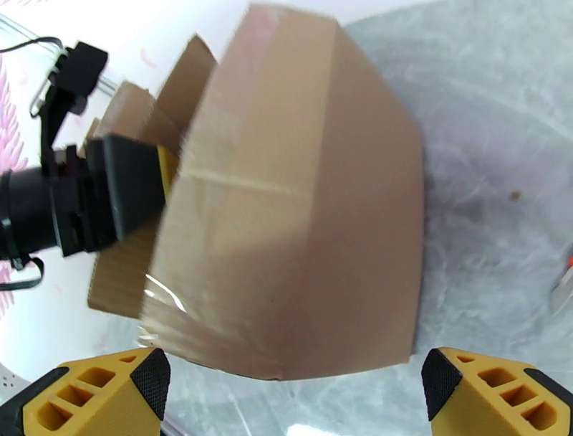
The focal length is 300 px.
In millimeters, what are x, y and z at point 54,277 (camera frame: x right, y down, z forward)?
(-610, 151, 564)

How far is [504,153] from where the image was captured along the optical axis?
0.241 m

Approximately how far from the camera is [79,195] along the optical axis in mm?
132

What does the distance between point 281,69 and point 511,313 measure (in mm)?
254

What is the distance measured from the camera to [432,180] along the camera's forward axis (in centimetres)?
28.3

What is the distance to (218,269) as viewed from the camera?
0.127m

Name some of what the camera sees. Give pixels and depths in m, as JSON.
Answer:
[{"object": "corrugated cardboard box", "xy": [287, 215], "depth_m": 0.143}]

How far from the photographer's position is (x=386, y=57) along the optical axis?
0.381m

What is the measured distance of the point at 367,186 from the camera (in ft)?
0.623

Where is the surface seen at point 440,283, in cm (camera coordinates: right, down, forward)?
(13.2, 5.9, 24.4)

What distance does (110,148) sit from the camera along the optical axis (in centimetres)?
14.2

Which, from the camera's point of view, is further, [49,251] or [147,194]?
[49,251]

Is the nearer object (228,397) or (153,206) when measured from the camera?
(153,206)

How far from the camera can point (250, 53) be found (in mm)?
157

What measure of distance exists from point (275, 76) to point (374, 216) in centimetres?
10.8

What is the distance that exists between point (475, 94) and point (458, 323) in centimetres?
25.1

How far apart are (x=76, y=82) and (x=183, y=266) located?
0.150 m

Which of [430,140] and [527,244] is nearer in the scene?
[527,244]
